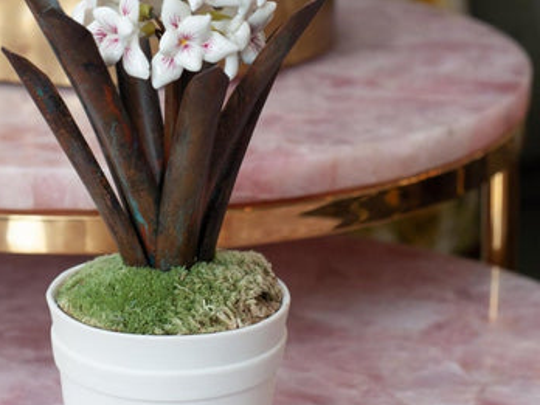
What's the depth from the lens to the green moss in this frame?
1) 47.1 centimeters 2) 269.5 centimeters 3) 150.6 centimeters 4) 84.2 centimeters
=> 4)
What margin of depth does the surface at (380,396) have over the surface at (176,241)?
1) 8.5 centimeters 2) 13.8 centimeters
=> 2)
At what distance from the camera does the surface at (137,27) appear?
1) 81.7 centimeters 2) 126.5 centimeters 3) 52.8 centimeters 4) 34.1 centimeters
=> 1)
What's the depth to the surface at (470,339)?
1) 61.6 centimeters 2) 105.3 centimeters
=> 2)
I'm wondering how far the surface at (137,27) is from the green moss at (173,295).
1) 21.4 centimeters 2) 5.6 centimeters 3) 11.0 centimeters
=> 3)
